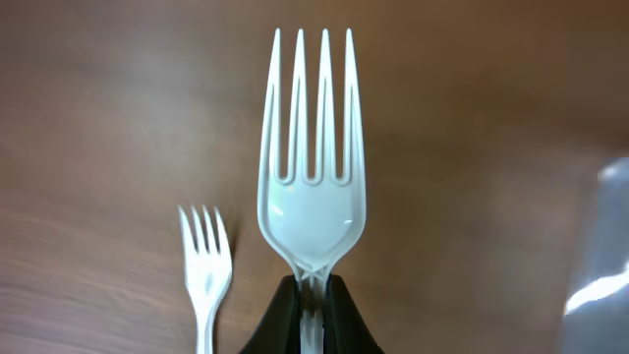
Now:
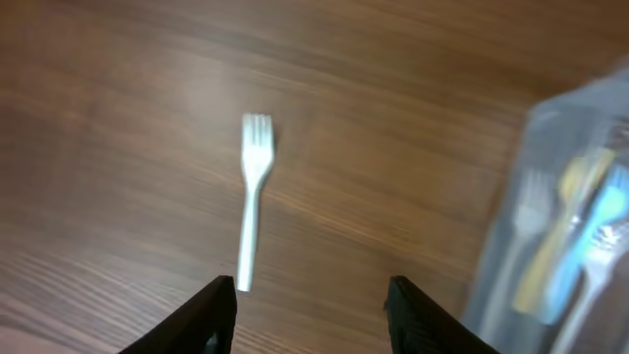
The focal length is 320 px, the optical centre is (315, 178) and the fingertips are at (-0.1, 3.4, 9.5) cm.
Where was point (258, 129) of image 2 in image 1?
[202, 231]
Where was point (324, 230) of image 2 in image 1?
out of view
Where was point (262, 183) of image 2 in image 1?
[218, 306]
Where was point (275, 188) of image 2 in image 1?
[237, 310]
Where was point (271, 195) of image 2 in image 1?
[230, 320]
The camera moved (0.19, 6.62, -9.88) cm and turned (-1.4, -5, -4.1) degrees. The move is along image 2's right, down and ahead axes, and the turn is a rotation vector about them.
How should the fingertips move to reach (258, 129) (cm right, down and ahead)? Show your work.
Match in image 1: (202, 231)
Lens distortion: small
Corrected for the turn = (202, 231) rotated by (1.4, 5, 4.1) degrees = (230, 215)
Shift in y = 215 - 129 = 86 px
Pixels from centre = 215 - 178 = 37 px
Depth = (focal length * move down - pixels from centre * move ahead) / shift = (320 * 6.62 - 37 * (-9.88)) / 86 = (2118.4 - (-365.56)) / 86 = 2483.96 / 86 = 28.9 cm
Right of the camera = (x - centre x) * depth / focal length = (258 - 315) * 28.9 / 320 = -5.1 cm
Down from the camera = (y - centre y) * depth / focal length = (129 - 178) * 28.9 / 320 = -4.4 cm
Offset = (right, down, depth) - fingertips = (-5.1, -4.4, 28.9) - (-0.1, 3.4, 9.5) = (-5.0, -7.8, 19.4) cm
Between the fingers? no
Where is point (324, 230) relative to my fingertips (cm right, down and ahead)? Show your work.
Match in image 1: out of view, so can't triangulate
Estimated depth: about 30.3 cm
Right of the camera = (x - centre x) * depth / focal length = (324 - 315) * 30.3 / 320 = 0.9 cm
Down from the camera = (y - centre y) * depth / focal length = (230 - 178) * 30.3 / 320 = 4.9 cm
Offset = (right, down, depth) - fingertips = (0.9, 4.9, 30.3) - (-0.1, 3.4, 9.5) = (1.0, 1.5, 20.8) cm
Between the fingers? no
